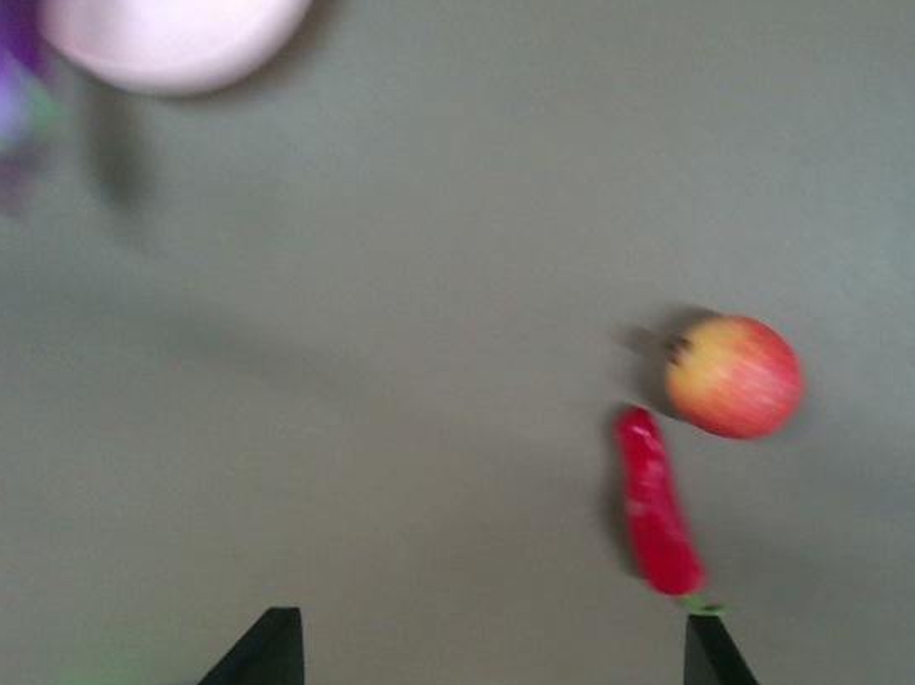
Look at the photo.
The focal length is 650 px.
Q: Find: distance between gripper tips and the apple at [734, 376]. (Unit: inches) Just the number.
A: 10.0
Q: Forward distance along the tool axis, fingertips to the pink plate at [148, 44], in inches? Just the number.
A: 8.8
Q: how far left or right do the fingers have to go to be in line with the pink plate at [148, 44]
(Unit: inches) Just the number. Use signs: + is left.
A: 8.3
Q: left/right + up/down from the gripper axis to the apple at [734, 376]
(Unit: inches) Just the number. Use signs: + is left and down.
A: -4.8, -2.4
